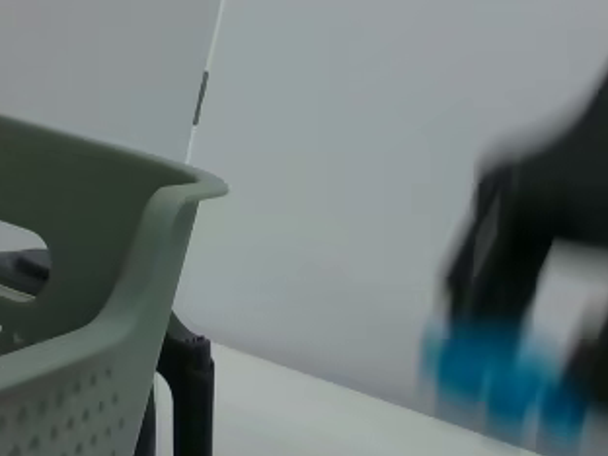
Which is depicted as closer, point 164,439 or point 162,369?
point 162,369

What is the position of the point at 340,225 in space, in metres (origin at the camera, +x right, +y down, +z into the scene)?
(0.028, -0.002, 0.941)

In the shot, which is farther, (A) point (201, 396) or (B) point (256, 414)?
(B) point (256, 414)

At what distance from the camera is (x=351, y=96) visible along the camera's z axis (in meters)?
0.927

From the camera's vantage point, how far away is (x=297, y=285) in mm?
958

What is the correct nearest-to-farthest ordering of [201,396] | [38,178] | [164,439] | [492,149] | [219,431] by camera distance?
[38,178] < [201,396] < [164,439] < [219,431] < [492,149]

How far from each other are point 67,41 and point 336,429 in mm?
320

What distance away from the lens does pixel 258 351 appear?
97.4 centimetres

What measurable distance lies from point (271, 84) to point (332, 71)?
5.1cm

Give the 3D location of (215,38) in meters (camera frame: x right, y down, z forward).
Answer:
(-0.071, -0.152, 0.952)

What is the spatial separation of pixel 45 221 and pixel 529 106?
0.543 m

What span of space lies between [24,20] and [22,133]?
298 millimetres

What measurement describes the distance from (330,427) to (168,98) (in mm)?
279

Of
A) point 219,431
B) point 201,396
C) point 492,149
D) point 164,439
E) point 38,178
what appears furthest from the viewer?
point 492,149

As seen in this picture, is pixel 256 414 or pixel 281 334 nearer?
pixel 256 414

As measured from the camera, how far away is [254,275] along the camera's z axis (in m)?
0.968

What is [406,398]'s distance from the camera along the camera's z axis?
941mm

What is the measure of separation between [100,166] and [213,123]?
55.9cm

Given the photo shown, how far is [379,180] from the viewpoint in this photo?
928 mm

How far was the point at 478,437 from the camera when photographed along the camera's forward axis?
901 millimetres

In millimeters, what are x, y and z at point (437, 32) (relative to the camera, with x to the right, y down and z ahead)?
(99, -146, 902)

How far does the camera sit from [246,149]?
958mm

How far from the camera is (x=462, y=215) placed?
912 millimetres
